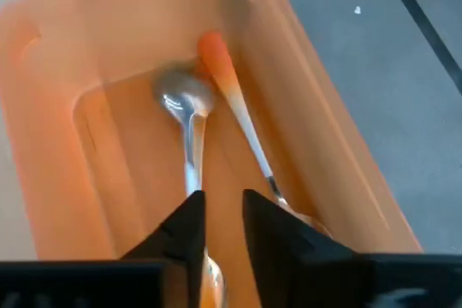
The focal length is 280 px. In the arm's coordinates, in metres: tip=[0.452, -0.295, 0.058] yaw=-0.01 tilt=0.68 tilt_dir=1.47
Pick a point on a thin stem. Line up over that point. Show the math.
Thin stem: at (194, 174)
Where the gripper would land: (210, 215)
Gap right in the picture: about -0.009 m
Gap up in the picture: about 0.022 m
Picture right, in the arm's axes = (cos(yaw), sin(yaw)) = (cos(-0.01), sin(-0.01)) = (1.000, -0.010)
Picture up, in the arm's axes = (-sin(yaw), cos(yaw)) = (0.010, 1.000)
Move = gap right * picture right + gap up * picture up = -0.009 * (1.000, -0.010) + 0.022 * (0.010, 1.000) = (-0.009, 0.022) m
Target = tip + move = (0.452, -0.295) + (-0.009, 0.022) = (0.443, -0.273) m
Length of the move = sqrt((-0.009)^2 + 0.022^2) = 0.024 m
Lined up before moving (within 0.02 m)? 0.024 >= 0.02, so no
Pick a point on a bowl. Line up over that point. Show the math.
Bowl: at (113, 162)
Where the gripper would land: (210, 215)
Gap right in the picture: about -0.058 m
Gap up in the picture: about 0.030 m
Picture right, in the arm's axes = (cos(yaw), sin(yaw)) = (cos(-0.01), sin(-0.01)) = (1.000, -0.010)
Picture up, in the arm's axes = (-sin(yaw), cos(yaw)) = (0.010, 1.000)
Move = gap right * picture right + gap up * picture up = -0.058 * (1.000, -0.010) + 0.030 * (0.010, 1.000) = (-0.058, 0.031) m
Target = tip + move = (0.452, -0.295) + (-0.058, 0.031) = (0.394, -0.264) m
Length of the move = sqrt((-0.058)^2 + 0.031^2) = 0.066 m
Lined up before moving (within 0.02 m)? 0.066 >= 0.02, so no
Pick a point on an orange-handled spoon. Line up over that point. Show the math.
Orange-handled spoon: at (217, 60)
Where the gripper would land: (210, 215)
Gap right in the picture: about 0.003 m
Gap up in the picture: about 0.091 m
Picture right, in the arm's axes = (cos(yaw), sin(yaw)) = (cos(-0.01), sin(-0.01)) = (1.000, -0.010)
Picture up, in the arm's axes = (-sin(yaw), cos(yaw)) = (0.010, 1.000)
Move = gap right * picture right + gap up * picture up = 0.003 * (1.000, -0.010) + 0.091 * (0.010, 1.000) = (0.004, 0.091) m
Target = tip + move = (0.452, -0.295) + (0.004, 0.091) = (0.456, -0.204) m
Length of the move = sqrt(0.004^2 + 0.091^2) = 0.091 m
Lined up before moving (within 0.02 m)? 0.091 >= 0.02, so no
